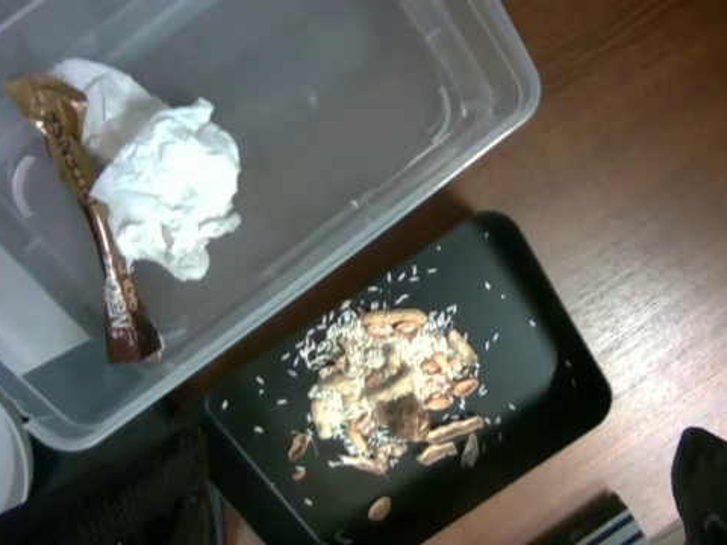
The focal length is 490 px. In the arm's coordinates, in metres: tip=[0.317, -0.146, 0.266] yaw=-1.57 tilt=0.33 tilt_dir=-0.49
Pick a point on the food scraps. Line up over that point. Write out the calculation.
Food scraps: at (388, 397)
Spot straight below the gripper: (379, 265)
Gap right in the image ≈ 0.005 m
Gap up in the image ≈ -0.102 m
Image right, in the arm's axes = (cos(yaw), sin(yaw)) = (cos(-1.57), sin(-1.57)) = (0.001, -1.000)
Image up, in the arm's axes = (-sin(yaw), cos(yaw)) = (1.000, 0.001)
Move = gap right * image right + gap up * image up = 0.005 * (0.001, -1.000) + (-0.102) * (1.000, 0.001) = (-0.102, -0.005) m
New position = tip + move = (0.317, -0.146) + (-0.102, -0.005) = (0.215, -0.151) m
Distance to move = sqrt((-0.102)^2 + (-0.005)^2) = 0.102 m
Lined up already (within 0.02 m)? 0.102 >= 0.02, so no
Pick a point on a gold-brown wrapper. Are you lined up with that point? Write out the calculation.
Gold-brown wrapper: at (108, 259)
Spot straight below the gripper: (379, 265)
Gap right in the image ≈ -0.162 m
Gap up in the image ≈ 0.013 m
Image right, in the arm's axes = (cos(yaw), sin(yaw)) = (cos(-1.57), sin(-1.57)) = (0.001, -1.000)
Image up, in the arm's axes = (-sin(yaw), cos(yaw)) = (1.000, 0.001)
Move = gap right * image right + gap up * image up = -0.162 * (0.001, -1.000) + 0.013 * (1.000, 0.001) = (0.013, 0.162) m
New position = tip + move = (0.317, -0.146) + (0.013, 0.162) = (0.330, 0.016) m
Distance to move = sqrt(0.013^2 + 0.162^2) = 0.163 m
Lined up (within 0.02 m)? 0.163 >= 0.02, so no
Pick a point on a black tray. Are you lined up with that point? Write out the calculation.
Black tray: at (553, 371)
Spot straight below the gripper: (379, 265)
Gap right in the image ≈ 0.139 m
Gap up in the image ≈ -0.089 m
Image right, in the arm's axes = (cos(yaw), sin(yaw)) = (cos(-1.57), sin(-1.57)) = (0.001, -1.000)
Image up, in the arm's axes = (-sin(yaw), cos(yaw)) = (1.000, 0.001)
Move = gap right * image right + gap up * image up = 0.139 * (0.001, -1.000) + (-0.089) * (1.000, 0.001) = (-0.089, -0.139) m
New position = tip + move = (0.317, -0.146) + (-0.089, -0.139) = (0.228, -0.285) m
Distance to move = sqrt((-0.089)^2 + (-0.139)^2) = 0.165 m
Lined up (within 0.02 m)? 0.165 >= 0.02, so no
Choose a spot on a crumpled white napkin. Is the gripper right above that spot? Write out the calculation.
Crumpled white napkin: at (168, 167)
Spot straight below the gripper: (379, 265)
Gap right in the image ≈ -0.121 m
Gap up in the image ≈ 0.066 m
Image right, in the arm's axes = (cos(yaw), sin(yaw)) = (cos(-1.57), sin(-1.57)) = (0.001, -1.000)
Image up, in the arm's axes = (-sin(yaw), cos(yaw)) = (1.000, 0.001)
Move = gap right * image right + gap up * image up = -0.121 * (0.001, -1.000) + 0.066 * (1.000, 0.001) = (0.066, 0.121) m
New position = tip + move = (0.317, -0.146) + (0.066, 0.121) = (0.383, -0.025) m
Distance to move = sqrt(0.066^2 + 0.121^2) = 0.138 m
Lined up (within 0.02 m)? 0.138 >= 0.02, so no
